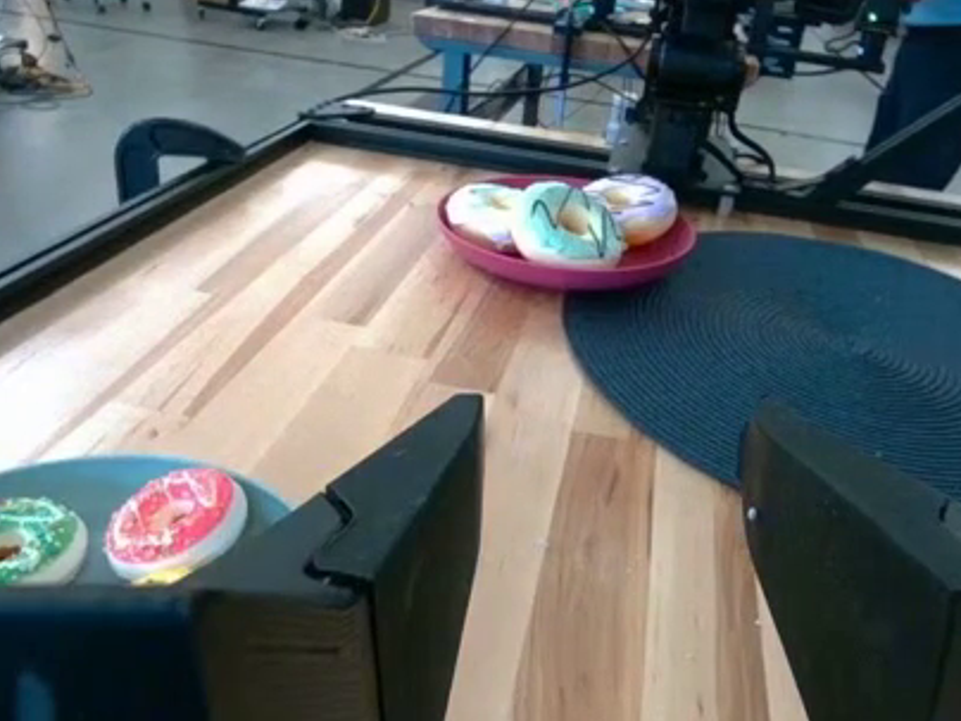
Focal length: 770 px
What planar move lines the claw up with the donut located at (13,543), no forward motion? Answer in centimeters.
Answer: left by 20.4 cm / down by 11.8 cm
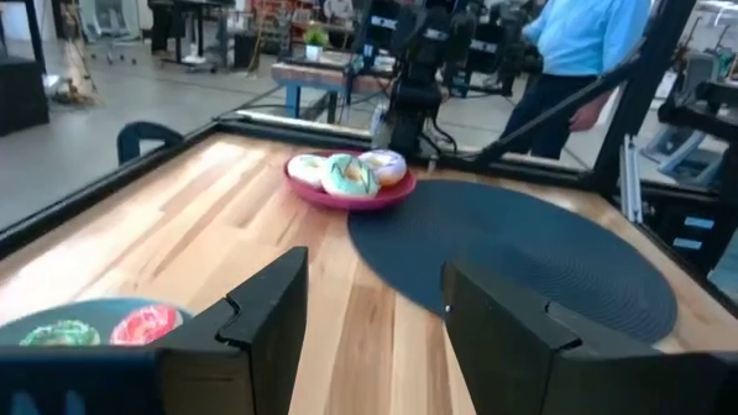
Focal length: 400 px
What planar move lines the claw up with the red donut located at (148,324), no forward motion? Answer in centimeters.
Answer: left by 15.2 cm / down by 12.6 cm
